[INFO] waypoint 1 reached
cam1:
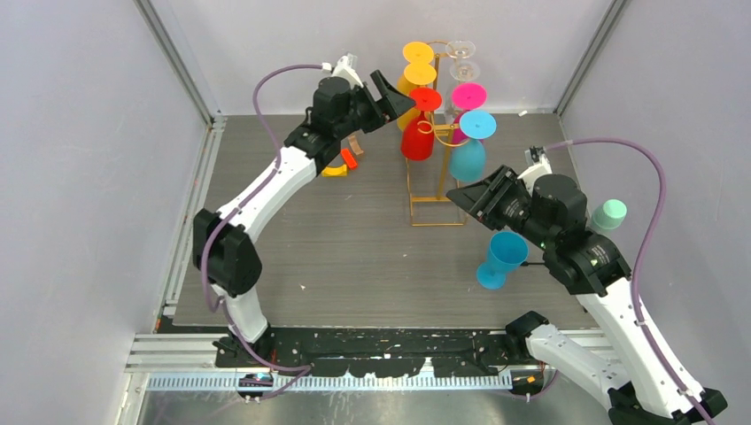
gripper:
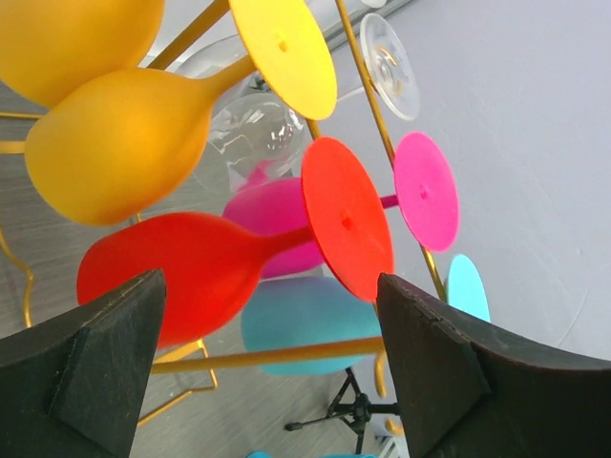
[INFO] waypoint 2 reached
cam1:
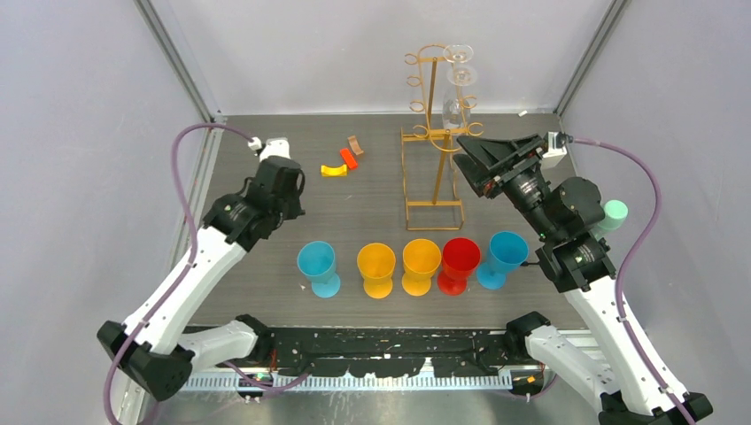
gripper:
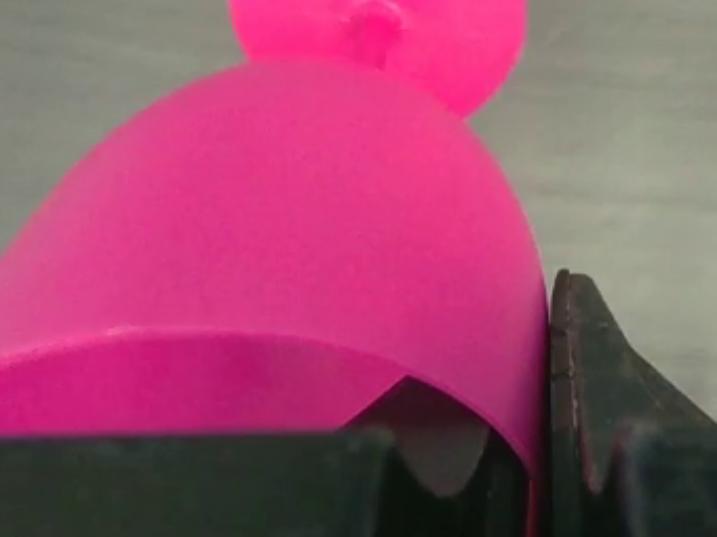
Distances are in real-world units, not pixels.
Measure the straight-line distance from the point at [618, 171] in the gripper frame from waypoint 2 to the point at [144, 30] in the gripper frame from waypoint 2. approximately 203 mm
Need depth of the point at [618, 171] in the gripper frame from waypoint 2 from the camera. approximately 362 mm
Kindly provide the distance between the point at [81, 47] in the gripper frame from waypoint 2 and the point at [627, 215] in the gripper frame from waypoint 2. approximately 235 mm
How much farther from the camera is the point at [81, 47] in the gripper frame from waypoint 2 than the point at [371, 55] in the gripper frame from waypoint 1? 155 mm
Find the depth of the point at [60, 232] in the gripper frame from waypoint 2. approximately 100 mm
